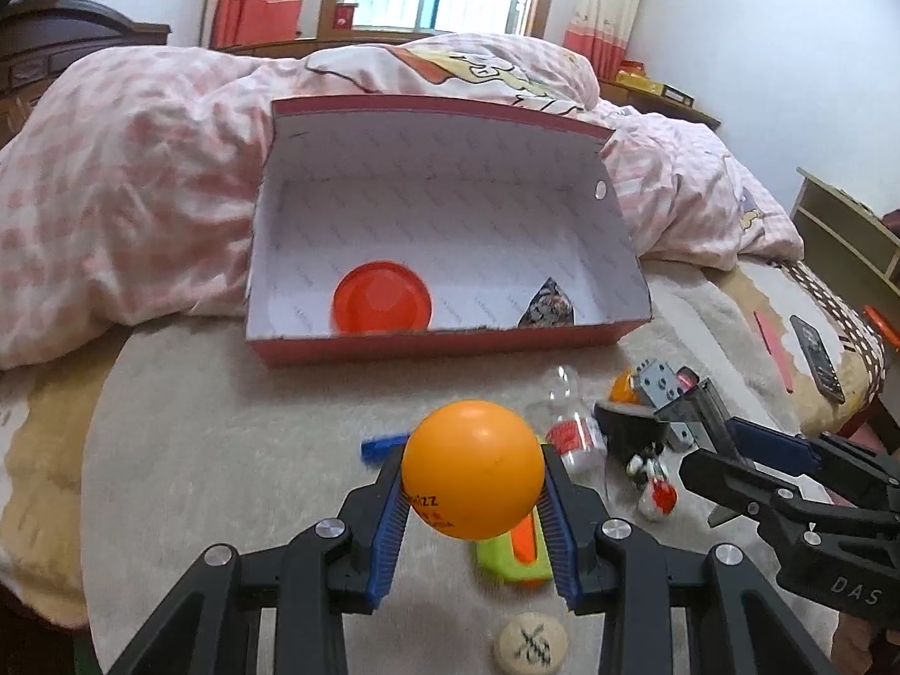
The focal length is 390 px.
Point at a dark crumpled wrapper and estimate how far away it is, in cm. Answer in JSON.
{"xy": [549, 307], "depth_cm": 26.7}
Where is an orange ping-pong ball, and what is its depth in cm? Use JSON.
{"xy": [473, 468], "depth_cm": 8.8}
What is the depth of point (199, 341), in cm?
23.9
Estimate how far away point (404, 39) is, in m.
1.952
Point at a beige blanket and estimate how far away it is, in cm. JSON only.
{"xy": [223, 468], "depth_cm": 17.9}
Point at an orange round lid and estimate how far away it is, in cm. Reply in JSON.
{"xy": [382, 307], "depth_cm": 24.8}
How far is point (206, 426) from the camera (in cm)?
19.4
